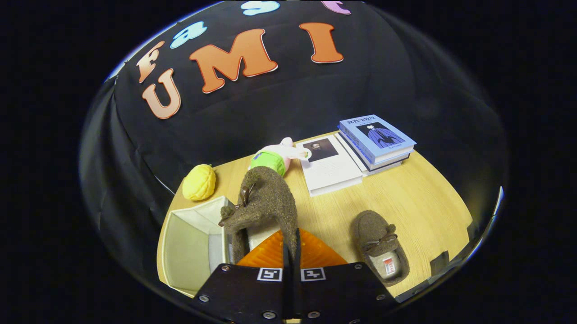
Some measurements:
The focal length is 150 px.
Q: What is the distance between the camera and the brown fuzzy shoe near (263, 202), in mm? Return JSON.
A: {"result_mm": 142}
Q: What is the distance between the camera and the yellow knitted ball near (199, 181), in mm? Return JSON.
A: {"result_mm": 500}
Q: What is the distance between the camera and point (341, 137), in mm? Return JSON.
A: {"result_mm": 558}
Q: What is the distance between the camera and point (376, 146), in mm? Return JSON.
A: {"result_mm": 364}
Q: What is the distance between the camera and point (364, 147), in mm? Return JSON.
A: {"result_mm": 387}
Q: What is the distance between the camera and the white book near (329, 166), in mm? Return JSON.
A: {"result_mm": 447}
